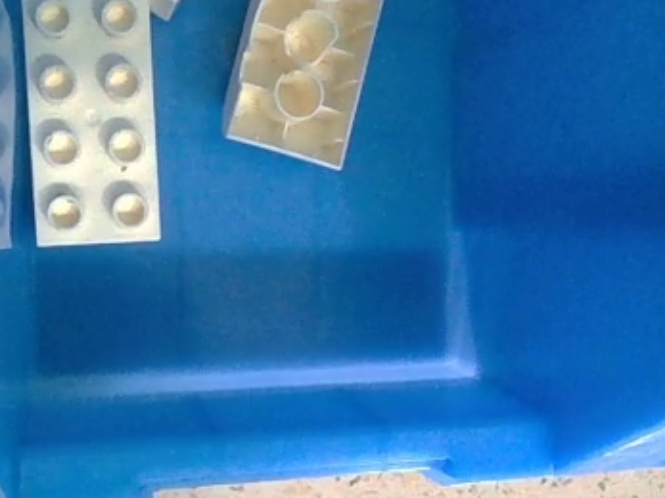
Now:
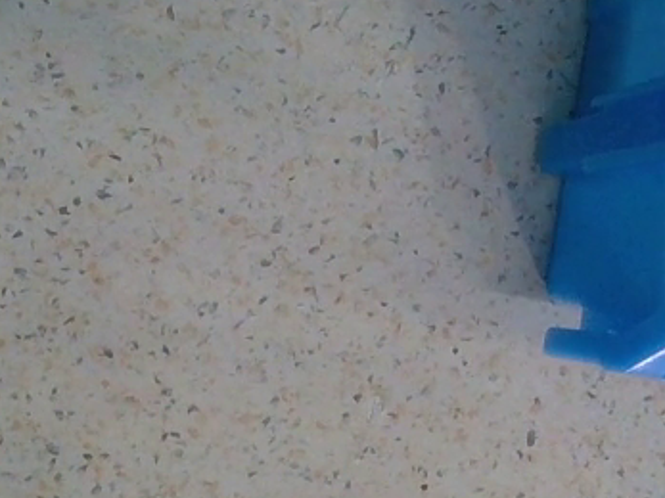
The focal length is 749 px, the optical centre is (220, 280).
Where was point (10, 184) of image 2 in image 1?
out of view
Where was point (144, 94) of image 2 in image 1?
out of view
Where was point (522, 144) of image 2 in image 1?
out of view
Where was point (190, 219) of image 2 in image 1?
out of view
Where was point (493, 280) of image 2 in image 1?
out of view
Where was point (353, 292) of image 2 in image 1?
out of view
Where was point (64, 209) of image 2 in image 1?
out of view
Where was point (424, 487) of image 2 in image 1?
out of view
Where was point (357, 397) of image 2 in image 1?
out of view
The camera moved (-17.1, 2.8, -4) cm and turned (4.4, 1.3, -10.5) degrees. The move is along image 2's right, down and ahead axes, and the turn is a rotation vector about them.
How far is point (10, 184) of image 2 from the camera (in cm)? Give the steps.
In image 1: out of view, so can't triangulate
Estimated depth ≈ 21.4 cm
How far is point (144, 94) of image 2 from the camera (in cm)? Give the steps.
In image 1: out of view, so can't triangulate
Estimated depth ≈ 22.1 cm
